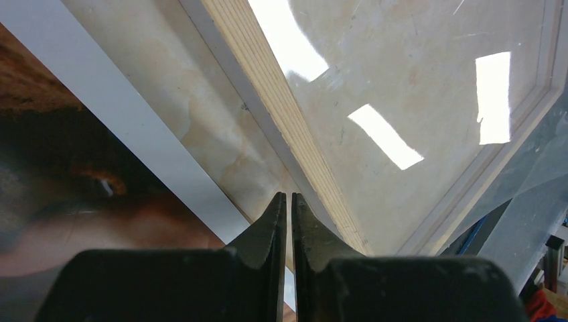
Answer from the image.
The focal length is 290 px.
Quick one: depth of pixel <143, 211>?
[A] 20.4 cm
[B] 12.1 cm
[B]

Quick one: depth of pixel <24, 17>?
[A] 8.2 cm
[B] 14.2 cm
[A]

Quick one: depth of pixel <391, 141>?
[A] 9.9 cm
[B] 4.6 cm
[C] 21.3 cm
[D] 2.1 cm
[C]

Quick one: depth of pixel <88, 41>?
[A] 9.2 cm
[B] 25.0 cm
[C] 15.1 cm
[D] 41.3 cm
[A]

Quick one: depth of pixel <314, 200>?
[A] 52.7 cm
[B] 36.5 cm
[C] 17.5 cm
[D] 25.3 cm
[C]

